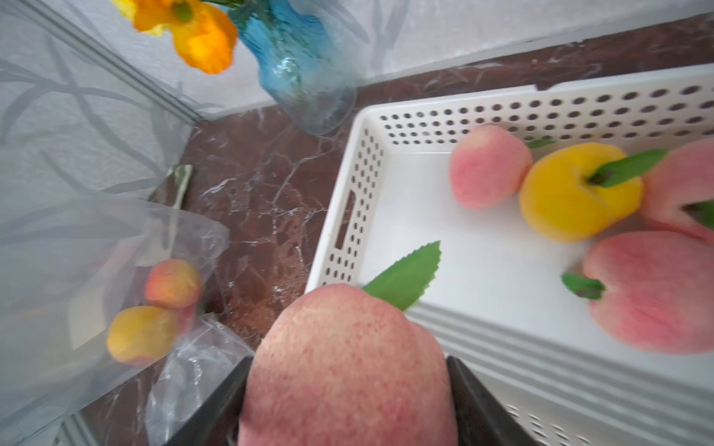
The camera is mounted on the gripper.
Range to the point at (264, 367) (millimeters)?

74 millimetres

Tell me the distance from the viewpoint to the point at (265, 23). (Unit: millimeters)

306 millimetres

Checking: how far is the point at (186, 102) from my camera right now (millimeters)?

690 millimetres

Looking at this photo, what's the depth of the point at (252, 399) (millimeters)?

73 millimetres

Please report the distance between the lens and the point at (290, 91). (Unit: millimeters)

371 millimetres

Say the depth of the point at (571, 367). (Unit: millimeters)

212 millimetres

Can you tell how far the point at (520, 307) is from the camera (millimeters)?

239 millimetres

How far are the point at (186, 102) and the point at (252, 399) from each other (millimeters)?

830 millimetres

